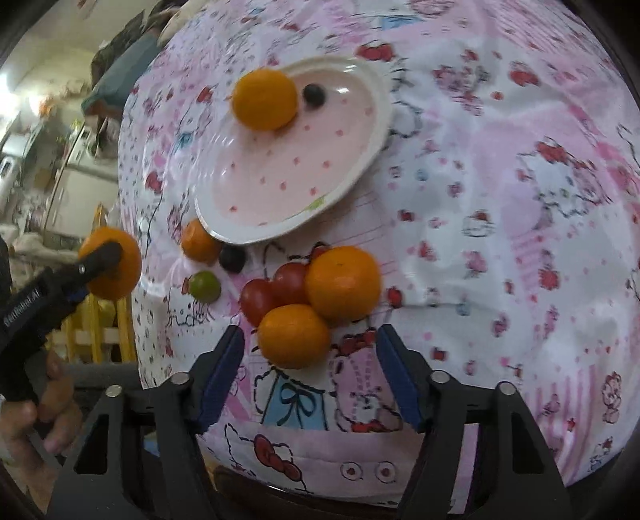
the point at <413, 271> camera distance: 129 mm.
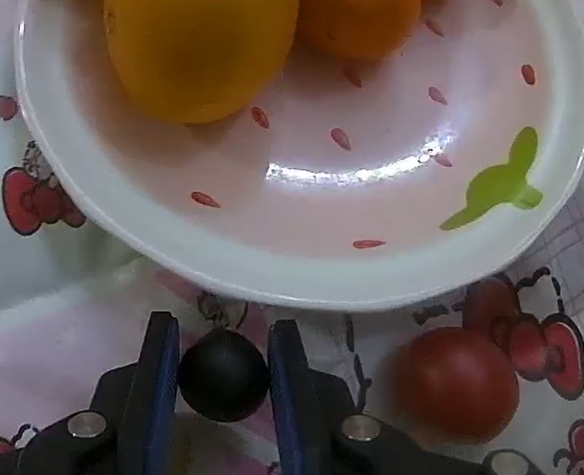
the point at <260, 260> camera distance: 126 mm.
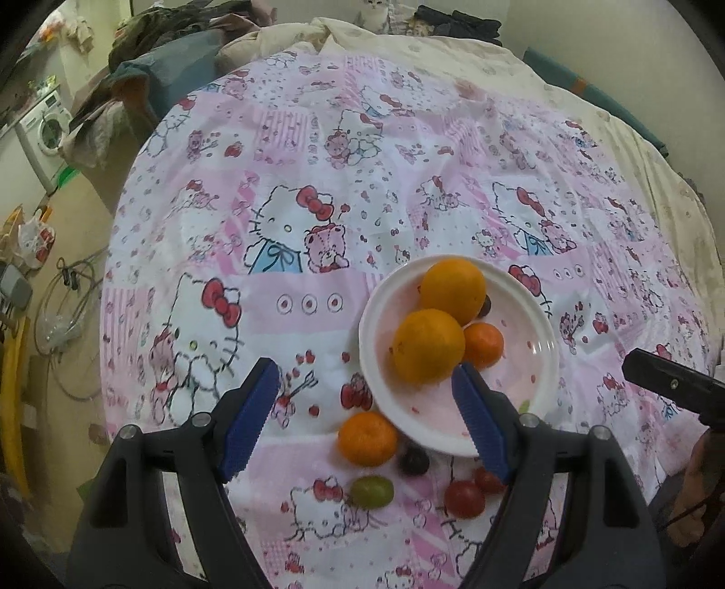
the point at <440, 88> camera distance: 563 mm.
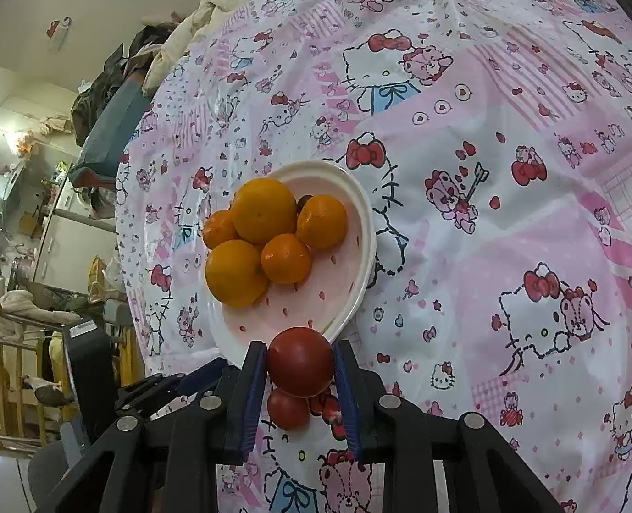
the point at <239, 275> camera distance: 236 mm.
